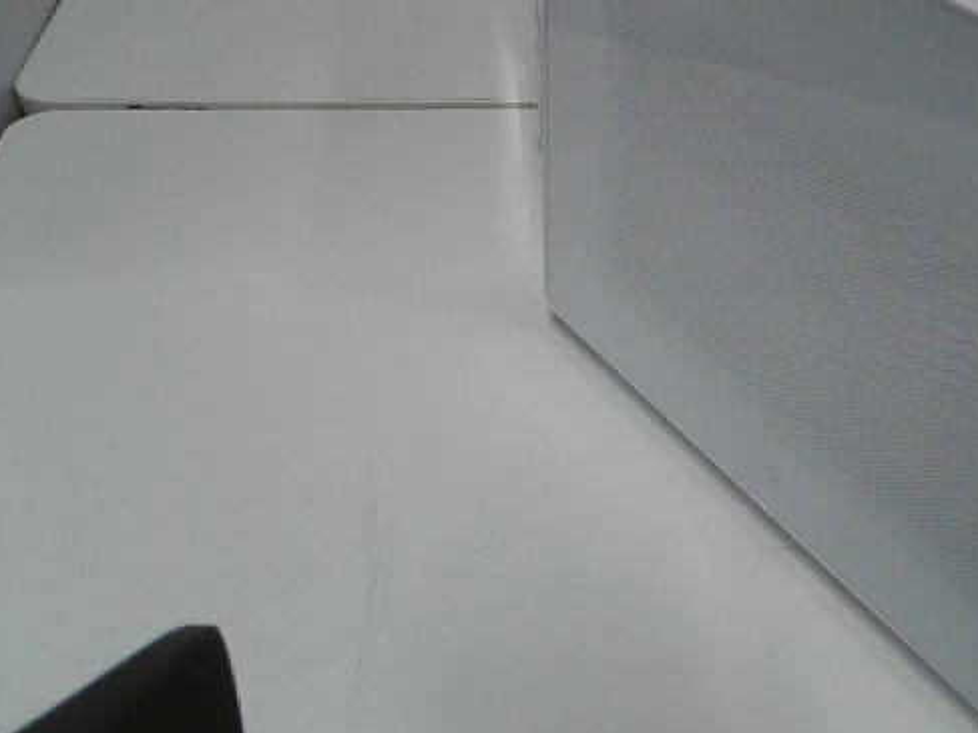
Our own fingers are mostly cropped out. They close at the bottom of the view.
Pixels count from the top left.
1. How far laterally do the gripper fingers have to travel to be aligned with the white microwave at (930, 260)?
It comes to 9.8 cm right.
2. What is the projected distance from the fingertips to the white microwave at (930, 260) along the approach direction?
It's 21.1 cm.
